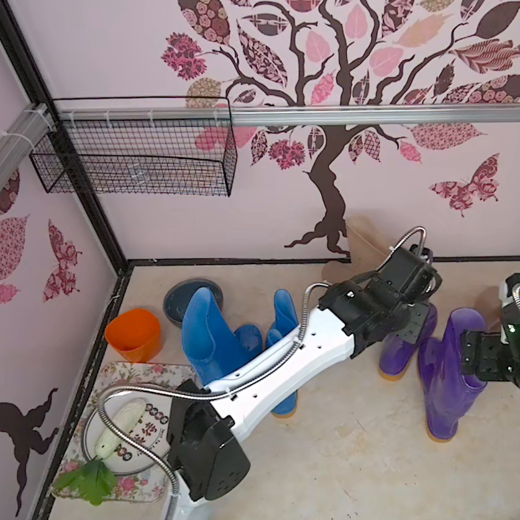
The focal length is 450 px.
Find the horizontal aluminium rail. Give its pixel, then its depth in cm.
(109, 116), 92.5 cm
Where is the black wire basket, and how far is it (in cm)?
(171, 159), 81.5 cm
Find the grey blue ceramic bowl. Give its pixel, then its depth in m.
(174, 299), 1.077 m
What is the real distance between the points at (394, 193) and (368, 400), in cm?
51.9
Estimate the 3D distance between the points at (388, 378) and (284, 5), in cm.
74.7
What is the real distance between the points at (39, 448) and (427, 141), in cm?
105.3
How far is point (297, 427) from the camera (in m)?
0.931
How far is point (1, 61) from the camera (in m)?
0.813
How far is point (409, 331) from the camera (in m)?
0.711
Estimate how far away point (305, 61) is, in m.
0.878
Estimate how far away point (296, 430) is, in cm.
92.8
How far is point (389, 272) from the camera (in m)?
0.599
